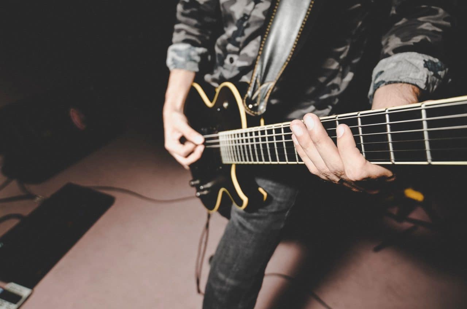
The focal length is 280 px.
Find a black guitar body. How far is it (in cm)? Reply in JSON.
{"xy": [211, 164], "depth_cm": 70.9}
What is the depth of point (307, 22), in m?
0.543
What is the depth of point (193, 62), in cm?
76.8
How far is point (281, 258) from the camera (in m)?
0.887
